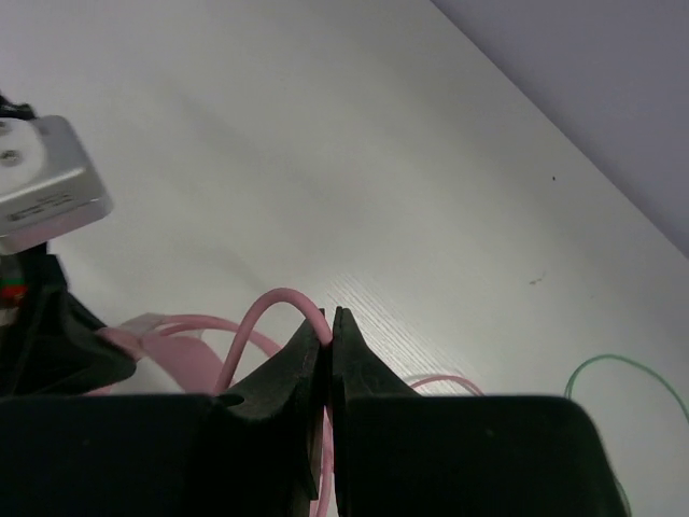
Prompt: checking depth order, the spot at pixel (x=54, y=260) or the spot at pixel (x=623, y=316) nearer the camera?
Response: The spot at pixel (x=54, y=260)

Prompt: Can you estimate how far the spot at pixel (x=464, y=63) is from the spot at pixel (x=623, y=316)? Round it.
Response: 37 cm

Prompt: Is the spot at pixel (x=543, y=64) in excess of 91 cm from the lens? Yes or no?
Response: No

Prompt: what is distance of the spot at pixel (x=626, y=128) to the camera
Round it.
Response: 49 cm

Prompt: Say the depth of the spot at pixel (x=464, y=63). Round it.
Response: 53 cm

